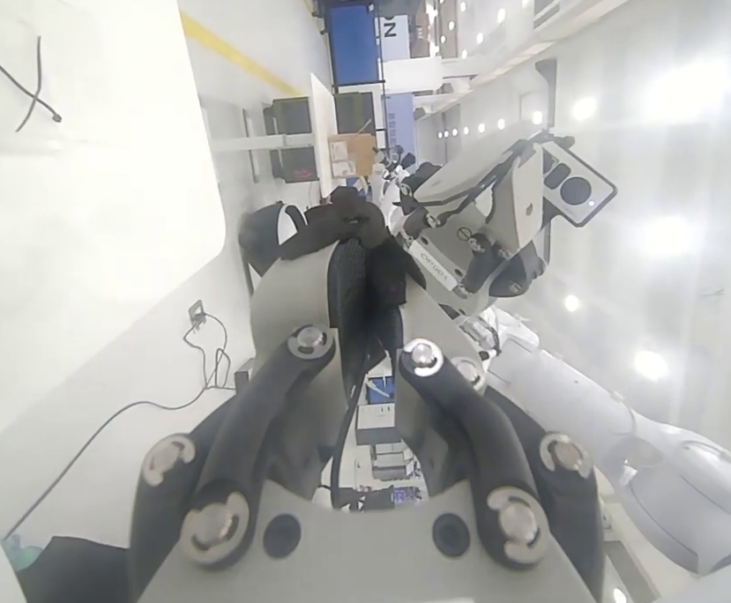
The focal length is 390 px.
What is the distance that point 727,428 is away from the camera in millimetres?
4025

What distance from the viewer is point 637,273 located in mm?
4649

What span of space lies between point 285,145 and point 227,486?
2.224 meters

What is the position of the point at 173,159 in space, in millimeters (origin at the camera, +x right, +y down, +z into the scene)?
(-229, -174, 457)

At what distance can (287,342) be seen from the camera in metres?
0.097

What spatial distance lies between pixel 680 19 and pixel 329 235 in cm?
578.5

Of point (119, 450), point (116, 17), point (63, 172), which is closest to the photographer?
point (63, 172)

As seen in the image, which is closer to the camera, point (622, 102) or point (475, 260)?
point (475, 260)

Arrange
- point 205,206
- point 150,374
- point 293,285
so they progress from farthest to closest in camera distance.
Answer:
point 150,374
point 205,206
point 293,285

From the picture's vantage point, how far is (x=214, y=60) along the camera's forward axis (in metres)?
2.111

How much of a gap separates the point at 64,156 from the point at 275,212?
2107mm

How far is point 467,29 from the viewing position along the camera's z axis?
19.025 ft

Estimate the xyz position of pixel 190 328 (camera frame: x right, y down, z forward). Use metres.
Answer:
(-0.774, 0.097, 1.799)

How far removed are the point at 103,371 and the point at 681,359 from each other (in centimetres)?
530.7

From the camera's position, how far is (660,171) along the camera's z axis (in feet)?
13.736

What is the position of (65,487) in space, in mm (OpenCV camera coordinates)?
(-803, 483, 1153)

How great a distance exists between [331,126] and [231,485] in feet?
7.925

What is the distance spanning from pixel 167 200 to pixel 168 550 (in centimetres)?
45.0

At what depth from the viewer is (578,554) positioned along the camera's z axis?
65mm

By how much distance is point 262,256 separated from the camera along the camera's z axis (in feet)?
7.719

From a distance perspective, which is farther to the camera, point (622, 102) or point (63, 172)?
point (622, 102)

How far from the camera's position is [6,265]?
25.9 centimetres

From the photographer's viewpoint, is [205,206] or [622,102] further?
[622,102]
